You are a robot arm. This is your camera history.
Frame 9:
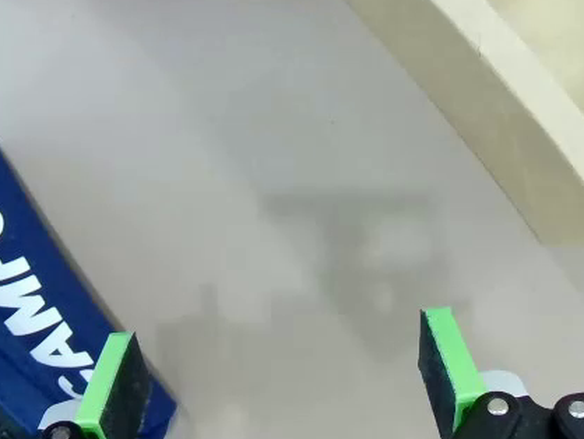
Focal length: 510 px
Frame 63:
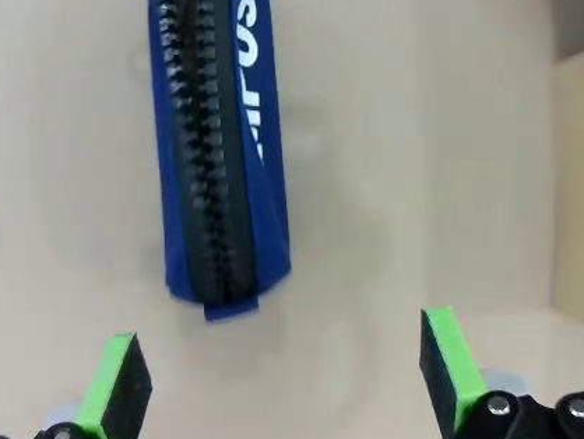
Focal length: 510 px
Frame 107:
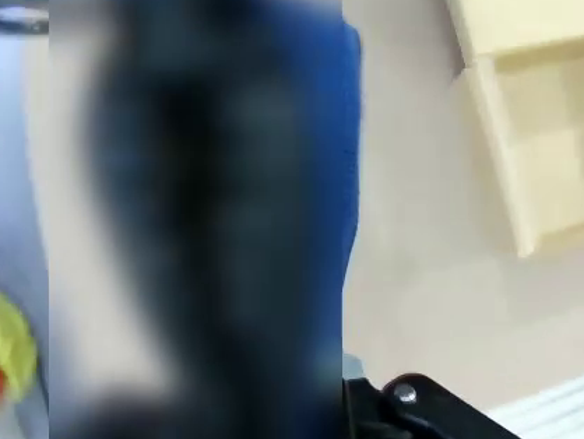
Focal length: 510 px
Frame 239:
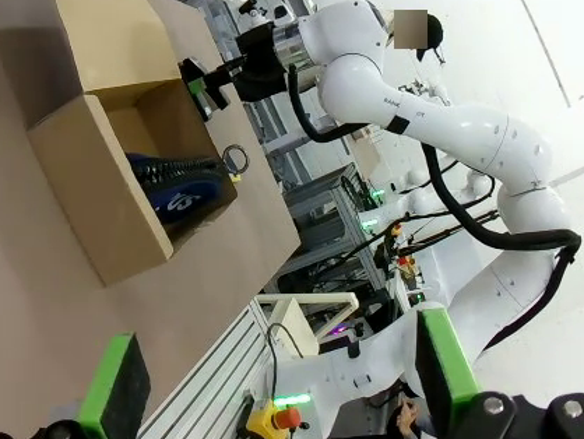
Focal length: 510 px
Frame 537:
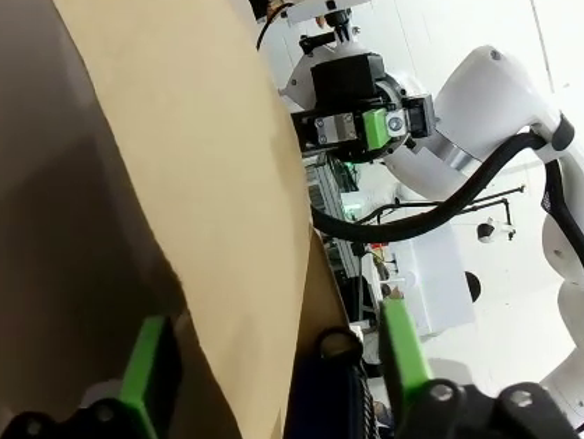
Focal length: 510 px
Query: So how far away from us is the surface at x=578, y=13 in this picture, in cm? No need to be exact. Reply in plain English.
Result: 341 cm or so.
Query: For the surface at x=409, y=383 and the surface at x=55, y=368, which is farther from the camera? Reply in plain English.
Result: The surface at x=55, y=368 is the farther one.
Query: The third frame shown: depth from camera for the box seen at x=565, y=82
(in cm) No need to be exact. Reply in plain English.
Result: Its depth is about 50 cm.
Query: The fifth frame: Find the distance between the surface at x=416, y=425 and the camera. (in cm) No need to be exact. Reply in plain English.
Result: It's 10 cm away.
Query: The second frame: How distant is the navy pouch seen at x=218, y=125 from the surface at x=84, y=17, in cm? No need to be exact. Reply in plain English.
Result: Approximately 18 cm.
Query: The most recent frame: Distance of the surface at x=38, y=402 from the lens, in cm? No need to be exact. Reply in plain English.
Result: Its depth is about 18 cm.
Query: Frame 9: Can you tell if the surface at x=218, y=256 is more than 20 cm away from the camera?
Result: Yes.
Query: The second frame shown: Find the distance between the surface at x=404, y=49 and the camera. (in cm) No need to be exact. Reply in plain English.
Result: Depth: 34 cm.
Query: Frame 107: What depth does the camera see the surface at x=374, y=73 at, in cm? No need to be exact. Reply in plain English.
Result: The camera is 52 cm from the surface at x=374, y=73.
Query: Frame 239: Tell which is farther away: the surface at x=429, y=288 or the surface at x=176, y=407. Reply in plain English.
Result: It's the surface at x=429, y=288.
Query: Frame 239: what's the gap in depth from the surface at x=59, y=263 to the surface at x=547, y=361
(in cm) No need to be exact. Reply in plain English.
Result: Close to 323 cm.
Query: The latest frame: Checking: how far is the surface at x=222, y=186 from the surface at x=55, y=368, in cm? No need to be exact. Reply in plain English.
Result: ~11 cm
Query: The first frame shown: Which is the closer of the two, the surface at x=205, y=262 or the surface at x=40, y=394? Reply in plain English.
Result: The surface at x=40, y=394.
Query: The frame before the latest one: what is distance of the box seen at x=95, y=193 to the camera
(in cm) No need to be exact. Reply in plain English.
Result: It's roughly 47 cm from the lens.
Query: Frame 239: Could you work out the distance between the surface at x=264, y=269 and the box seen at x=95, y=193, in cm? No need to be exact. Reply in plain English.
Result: 47 cm
